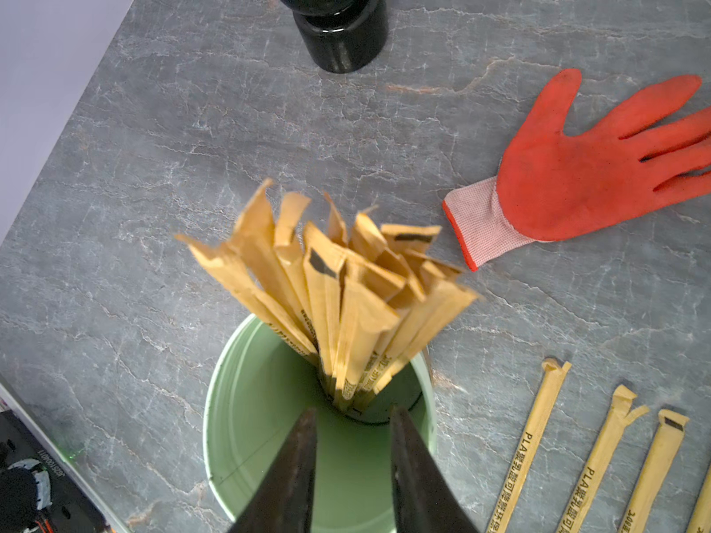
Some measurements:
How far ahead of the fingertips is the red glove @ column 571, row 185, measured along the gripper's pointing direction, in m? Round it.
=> The red glove @ column 571, row 185 is 0.18 m ahead.
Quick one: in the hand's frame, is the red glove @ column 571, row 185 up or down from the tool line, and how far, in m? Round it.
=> The up/down move of the end effector in its own frame that lines it up with the red glove @ column 571, row 185 is 0.03 m up.
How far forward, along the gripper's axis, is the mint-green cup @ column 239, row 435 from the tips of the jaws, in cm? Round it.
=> 4 cm ahead.
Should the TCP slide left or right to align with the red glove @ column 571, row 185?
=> Right, judging by the image.
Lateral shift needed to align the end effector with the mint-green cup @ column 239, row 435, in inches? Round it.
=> Roughly 2 in to the left for the mint-green cup @ column 239, row 435.
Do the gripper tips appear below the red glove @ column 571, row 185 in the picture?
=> Yes.
